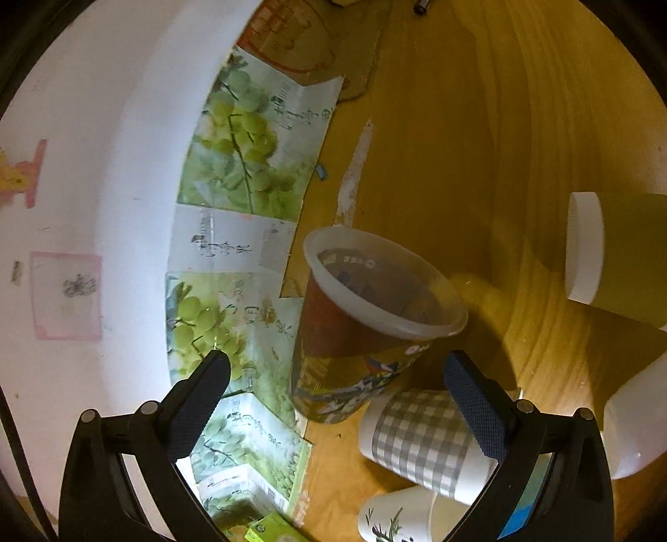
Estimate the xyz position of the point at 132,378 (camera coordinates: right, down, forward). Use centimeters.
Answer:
(-18.7, 9.3, 16.9)

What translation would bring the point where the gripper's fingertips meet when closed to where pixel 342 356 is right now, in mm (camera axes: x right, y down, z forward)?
(4, 1, -17)

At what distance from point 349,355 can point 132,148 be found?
0.673ft

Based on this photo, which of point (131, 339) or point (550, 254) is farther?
point (131, 339)

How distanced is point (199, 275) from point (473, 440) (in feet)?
0.767

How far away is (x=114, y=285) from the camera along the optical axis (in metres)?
0.147

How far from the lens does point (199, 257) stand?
0.670 ft

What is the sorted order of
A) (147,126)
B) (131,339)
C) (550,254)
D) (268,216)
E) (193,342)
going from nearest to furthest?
(550,254) → (147,126) → (131,339) → (193,342) → (268,216)

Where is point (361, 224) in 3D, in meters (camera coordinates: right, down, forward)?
(0.021, -0.041, 0.191)

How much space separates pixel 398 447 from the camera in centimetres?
11.0

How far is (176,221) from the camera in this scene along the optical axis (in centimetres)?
17.8

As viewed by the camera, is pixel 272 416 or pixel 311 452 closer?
pixel 311 452

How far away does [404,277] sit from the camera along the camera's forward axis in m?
0.157

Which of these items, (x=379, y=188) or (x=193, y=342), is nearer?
(x=379, y=188)

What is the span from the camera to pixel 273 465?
0.901 ft

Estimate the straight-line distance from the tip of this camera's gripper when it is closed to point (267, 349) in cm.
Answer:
15.6

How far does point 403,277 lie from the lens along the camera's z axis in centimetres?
15.8

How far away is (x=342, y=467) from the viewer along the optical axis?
7.94 inches

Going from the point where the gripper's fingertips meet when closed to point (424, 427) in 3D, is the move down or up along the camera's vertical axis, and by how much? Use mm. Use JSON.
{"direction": "down", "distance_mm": 40}

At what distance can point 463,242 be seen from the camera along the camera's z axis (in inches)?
5.68

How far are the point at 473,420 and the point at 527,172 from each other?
141 millimetres

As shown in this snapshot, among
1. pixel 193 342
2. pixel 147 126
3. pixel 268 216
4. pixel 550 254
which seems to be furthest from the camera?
pixel 268 216

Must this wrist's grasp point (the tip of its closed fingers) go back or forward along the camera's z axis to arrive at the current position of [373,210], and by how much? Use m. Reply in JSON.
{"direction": "forward", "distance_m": 0.054}

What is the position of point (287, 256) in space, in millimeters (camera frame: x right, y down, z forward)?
(-44, -21, 240)

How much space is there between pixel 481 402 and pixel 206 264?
0.738 feet

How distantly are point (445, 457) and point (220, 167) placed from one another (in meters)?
0.256

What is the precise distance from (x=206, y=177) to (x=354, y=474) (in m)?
0.302
